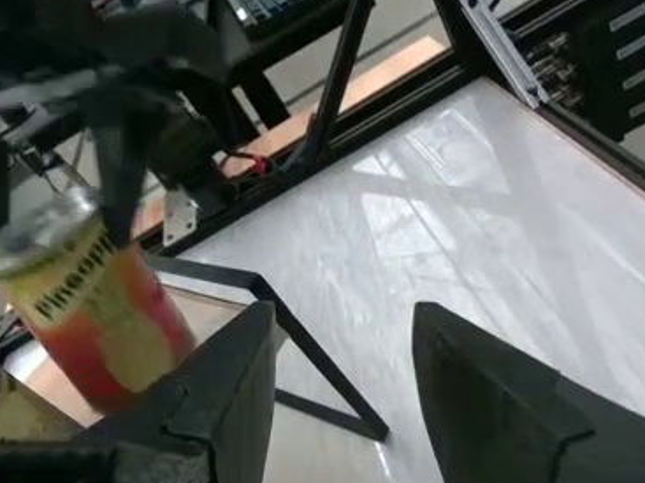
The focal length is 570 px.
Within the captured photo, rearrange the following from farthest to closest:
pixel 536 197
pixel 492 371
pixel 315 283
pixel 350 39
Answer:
pixel 350 39, pixel 315 283, pixel 536 197, pixel 492 371

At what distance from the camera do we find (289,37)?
96.0cm

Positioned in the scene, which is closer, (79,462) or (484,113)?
(79,462)

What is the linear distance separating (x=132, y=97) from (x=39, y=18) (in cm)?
5.1

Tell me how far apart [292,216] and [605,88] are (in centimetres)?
41.6

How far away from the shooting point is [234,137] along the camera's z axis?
996 millimetres

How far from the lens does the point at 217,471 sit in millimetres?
61

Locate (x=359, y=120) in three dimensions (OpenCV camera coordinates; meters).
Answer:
(0.045, -0.151, 0.710)

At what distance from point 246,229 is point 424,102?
0.26 metres

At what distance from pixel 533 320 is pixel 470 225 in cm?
12.1

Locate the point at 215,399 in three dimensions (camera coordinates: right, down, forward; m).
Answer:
(-0.013, 0.019, 0.067)

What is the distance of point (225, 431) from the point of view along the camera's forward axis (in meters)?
0.06

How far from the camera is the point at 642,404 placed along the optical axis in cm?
34.6

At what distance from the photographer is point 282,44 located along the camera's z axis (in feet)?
3.17

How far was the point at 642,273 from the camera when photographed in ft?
1.33

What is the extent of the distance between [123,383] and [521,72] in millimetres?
510

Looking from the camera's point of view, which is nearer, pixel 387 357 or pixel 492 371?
pixel 492 371

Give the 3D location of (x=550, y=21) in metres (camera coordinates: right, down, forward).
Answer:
(0.262, -0.253, 0.658)

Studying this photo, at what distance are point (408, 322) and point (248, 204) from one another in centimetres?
30.5

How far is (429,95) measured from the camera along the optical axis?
2.230 feet

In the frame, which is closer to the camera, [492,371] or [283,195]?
[492,371]

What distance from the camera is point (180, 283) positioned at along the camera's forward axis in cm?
40.7

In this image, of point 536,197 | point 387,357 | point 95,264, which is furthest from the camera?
point 536,197
